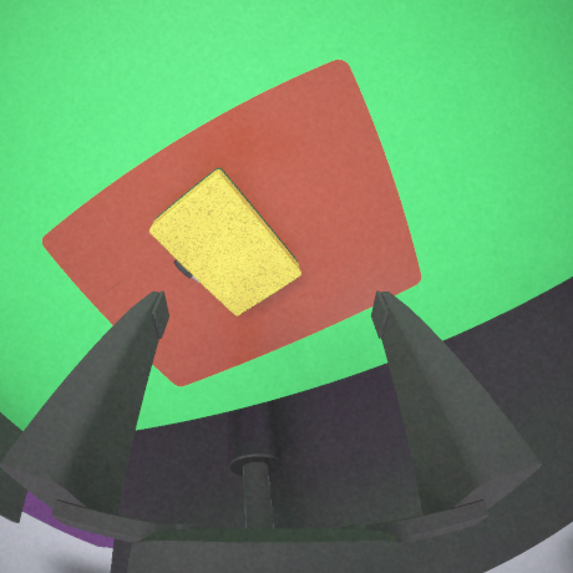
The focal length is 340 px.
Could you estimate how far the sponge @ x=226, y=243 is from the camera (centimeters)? 26.5 cm.
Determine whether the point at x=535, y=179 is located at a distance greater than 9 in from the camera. Yes.
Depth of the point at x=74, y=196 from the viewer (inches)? 9.6 in.
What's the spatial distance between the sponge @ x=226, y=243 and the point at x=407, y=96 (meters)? 0.196 m.
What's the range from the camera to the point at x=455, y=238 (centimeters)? 32.3 cm.
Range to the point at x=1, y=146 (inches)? 8.0 in.
